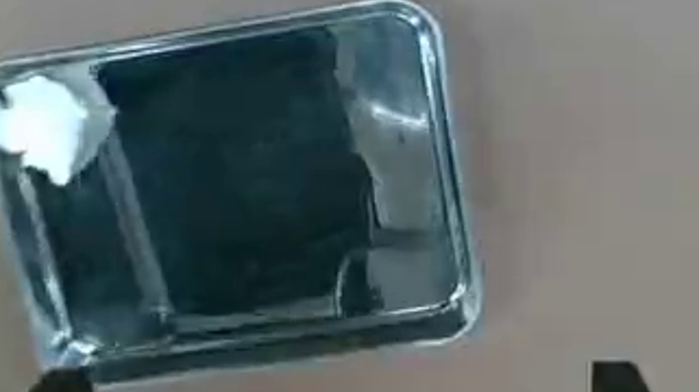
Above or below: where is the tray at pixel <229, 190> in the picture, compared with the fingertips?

Above

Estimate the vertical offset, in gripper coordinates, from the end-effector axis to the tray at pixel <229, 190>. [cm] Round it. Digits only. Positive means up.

-5

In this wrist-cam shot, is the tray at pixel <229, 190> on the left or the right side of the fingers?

left

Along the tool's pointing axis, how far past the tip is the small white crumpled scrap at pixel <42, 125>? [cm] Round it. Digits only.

32

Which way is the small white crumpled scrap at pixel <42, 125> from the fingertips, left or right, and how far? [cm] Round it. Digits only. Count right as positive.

-19

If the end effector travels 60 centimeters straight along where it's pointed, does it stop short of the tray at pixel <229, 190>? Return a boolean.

False

